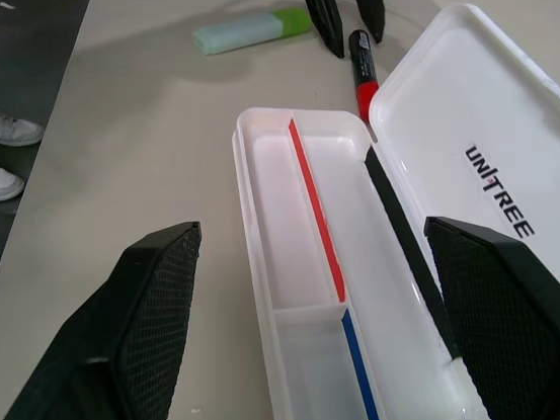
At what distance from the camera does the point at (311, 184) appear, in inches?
Approximately 8.5 inches.
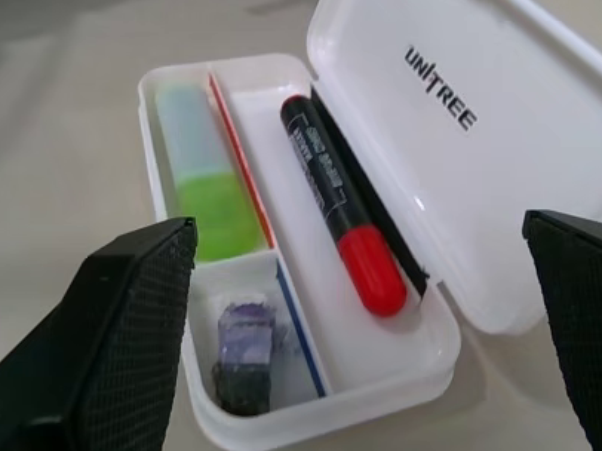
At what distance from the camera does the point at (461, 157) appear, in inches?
Approximately 7.5 inches.
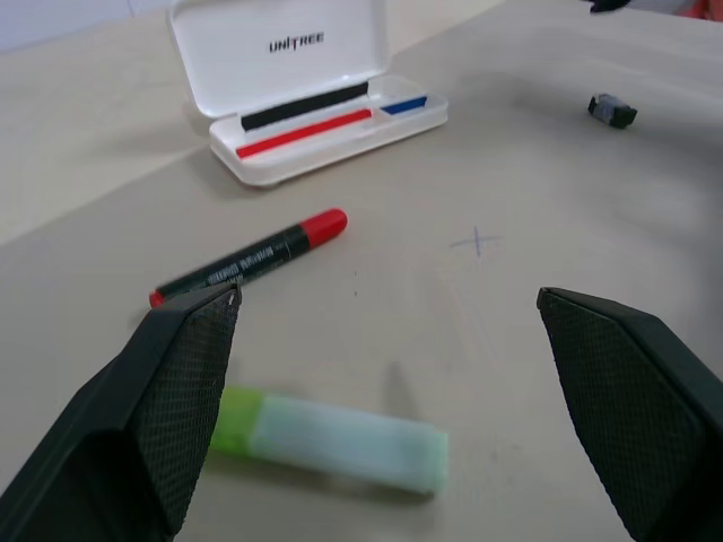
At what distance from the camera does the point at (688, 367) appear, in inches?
Approximately 2.5 inches.
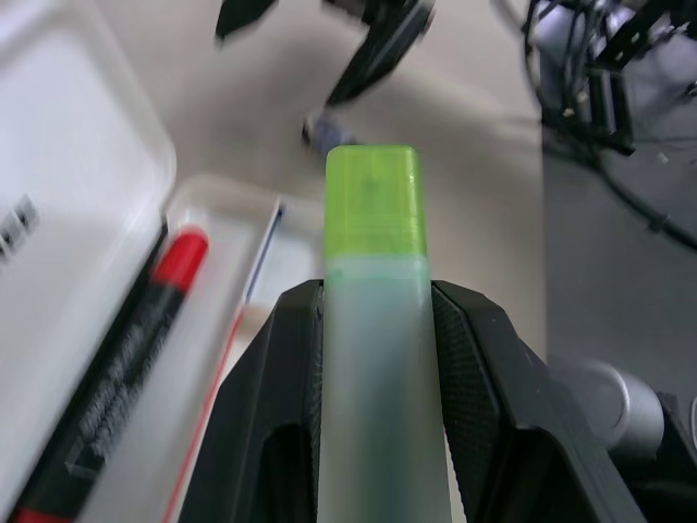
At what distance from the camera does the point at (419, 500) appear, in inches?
Approximately 3.0 inches.
